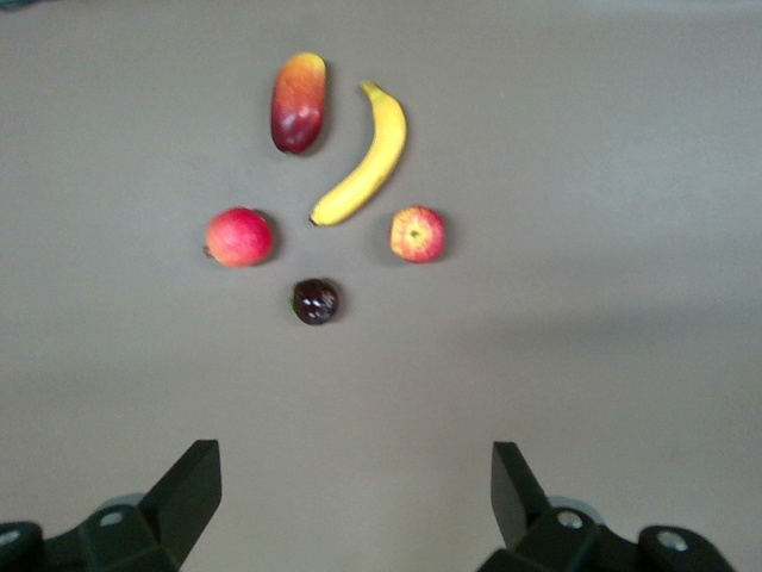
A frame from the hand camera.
1. How far should the jaws open to grab the apple seen at (417,237)? I need it in millimetres.
65 mm
2. How wide is the dark fruit seen at (316,298) where the fingers would close on it? I need it in millimetres.
58 mm
3. The banana seen at (342,201) and the apple seen at (417,237): distance? I need it in millimetres.
106 mm
